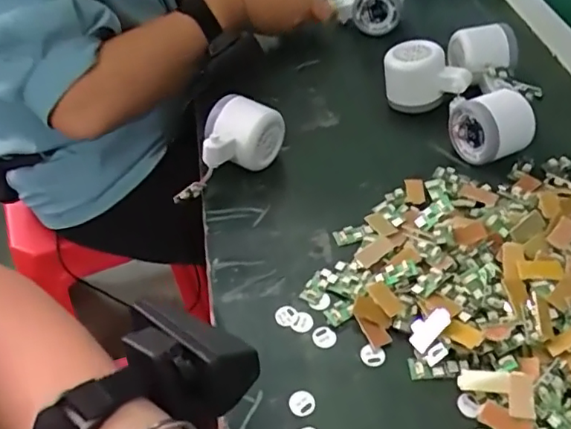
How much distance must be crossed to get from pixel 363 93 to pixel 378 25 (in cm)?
13.9

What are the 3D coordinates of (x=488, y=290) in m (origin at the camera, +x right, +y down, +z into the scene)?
(0.147, 0.055, 0.411)

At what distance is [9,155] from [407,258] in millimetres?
571

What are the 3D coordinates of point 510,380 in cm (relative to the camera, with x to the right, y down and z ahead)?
(14.7, 10.8, 36.8)

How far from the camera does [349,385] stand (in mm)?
387

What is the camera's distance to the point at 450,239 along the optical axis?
441 mm

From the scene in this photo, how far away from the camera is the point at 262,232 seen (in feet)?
1.581

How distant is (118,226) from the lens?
0.801 meters

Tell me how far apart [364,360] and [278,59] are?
1.217 feet

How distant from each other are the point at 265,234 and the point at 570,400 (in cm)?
25.4

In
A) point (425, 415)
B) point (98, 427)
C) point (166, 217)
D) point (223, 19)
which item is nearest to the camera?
point (98, 427)

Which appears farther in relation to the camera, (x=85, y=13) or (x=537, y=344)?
(x=85, y=13)

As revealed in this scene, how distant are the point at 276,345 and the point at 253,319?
27 mm

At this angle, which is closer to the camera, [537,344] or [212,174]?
[537,344]

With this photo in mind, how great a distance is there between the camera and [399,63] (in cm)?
57.8

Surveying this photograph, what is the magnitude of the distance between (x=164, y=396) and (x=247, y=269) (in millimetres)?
209

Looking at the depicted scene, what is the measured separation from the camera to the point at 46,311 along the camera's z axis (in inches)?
12.31

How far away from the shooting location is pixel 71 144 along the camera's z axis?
2.353 ft

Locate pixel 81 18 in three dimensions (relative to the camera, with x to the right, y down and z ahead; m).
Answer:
(-0.195, -0.187, 0.539)

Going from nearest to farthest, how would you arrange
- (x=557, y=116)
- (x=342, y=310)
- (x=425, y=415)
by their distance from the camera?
(x=425, y=415) → (x=342, y=310) → (x=557, y=116)

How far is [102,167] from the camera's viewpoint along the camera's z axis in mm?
747

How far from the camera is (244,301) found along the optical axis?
0.434 m

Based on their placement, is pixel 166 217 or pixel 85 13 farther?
pixel 166 217
